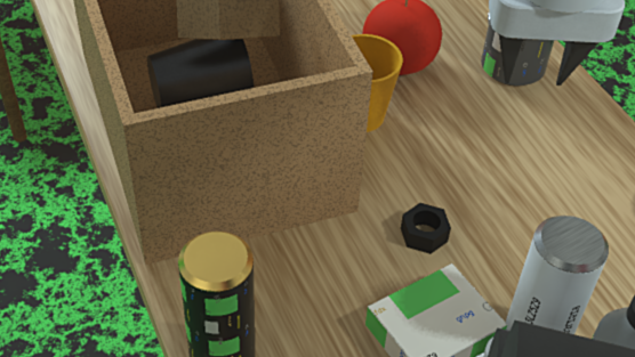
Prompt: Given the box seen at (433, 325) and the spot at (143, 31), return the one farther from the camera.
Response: The spot at (143, 31)

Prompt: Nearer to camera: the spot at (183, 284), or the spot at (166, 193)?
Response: The spot at (183, 284)

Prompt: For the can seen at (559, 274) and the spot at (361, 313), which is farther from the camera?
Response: The spot at (361, 313)

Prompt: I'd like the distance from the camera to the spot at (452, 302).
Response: 76.8 cm

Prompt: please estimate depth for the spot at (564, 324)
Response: 71.4 cm

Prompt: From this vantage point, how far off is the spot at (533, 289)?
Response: 69.9 cm

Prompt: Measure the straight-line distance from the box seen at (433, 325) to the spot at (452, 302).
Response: 2.9 cm

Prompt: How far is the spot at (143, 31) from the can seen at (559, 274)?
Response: 53.4 cm

